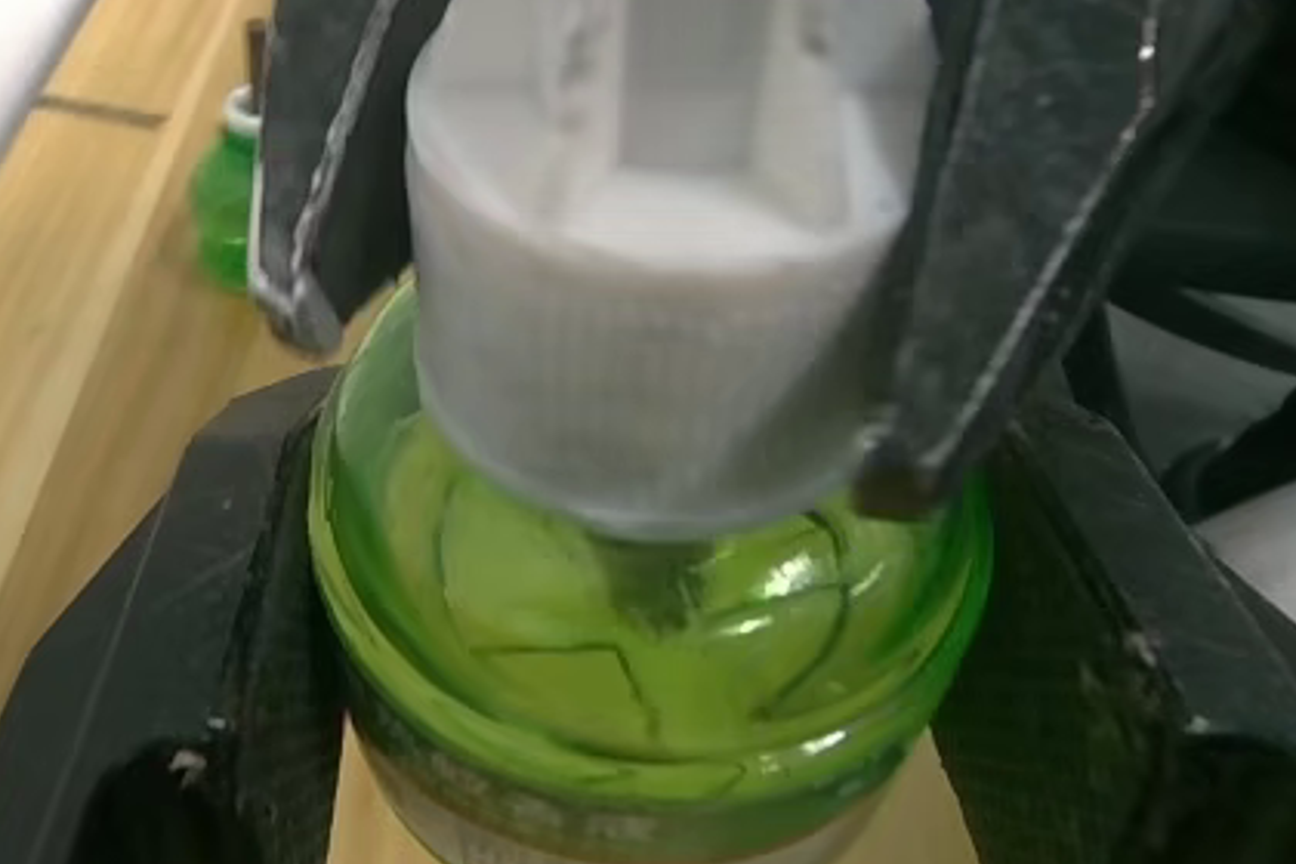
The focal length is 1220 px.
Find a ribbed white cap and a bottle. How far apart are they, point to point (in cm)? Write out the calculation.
Ribbed white cap: pixel (689, 35), depth ≈ 5.3 cm
Bottle: pixel (649, 624), depth ≈ 6.3 cm
Gap across the image ≈ 2.8 cm
Depth gap = 6.3 − 5.3 = 1.0 cm
Total distance = √(gap across the image² + depth gap²) = √(2.8² + 1.0²) = 3.0 cm
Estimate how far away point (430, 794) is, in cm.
7.0
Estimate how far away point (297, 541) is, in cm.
7.0
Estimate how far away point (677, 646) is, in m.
0.06
